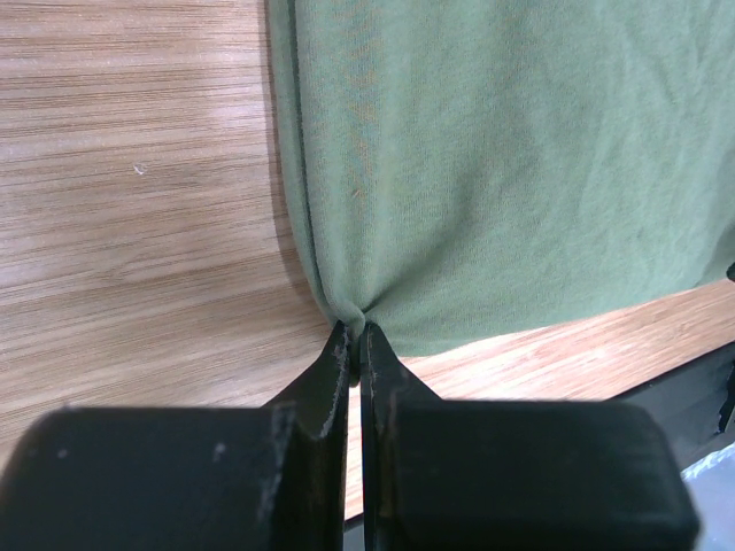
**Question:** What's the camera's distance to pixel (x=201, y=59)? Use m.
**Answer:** 0.104

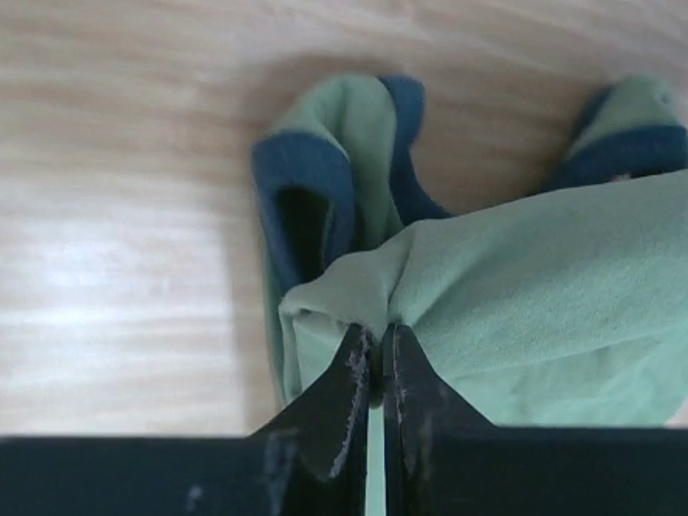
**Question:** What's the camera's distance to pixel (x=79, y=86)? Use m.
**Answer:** 0.172

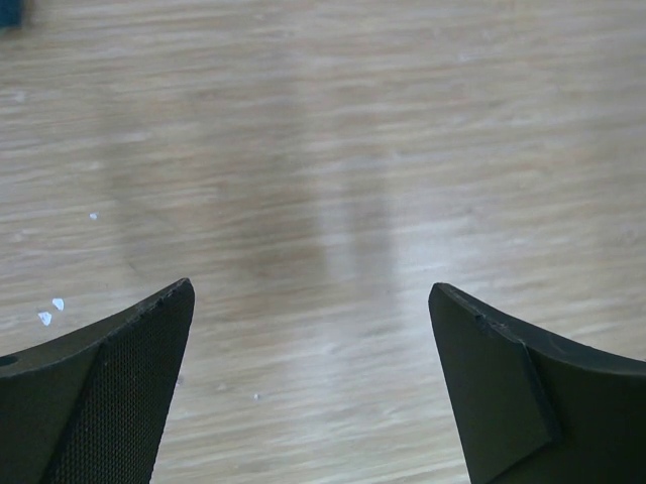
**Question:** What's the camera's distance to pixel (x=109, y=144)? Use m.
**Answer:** 0.211

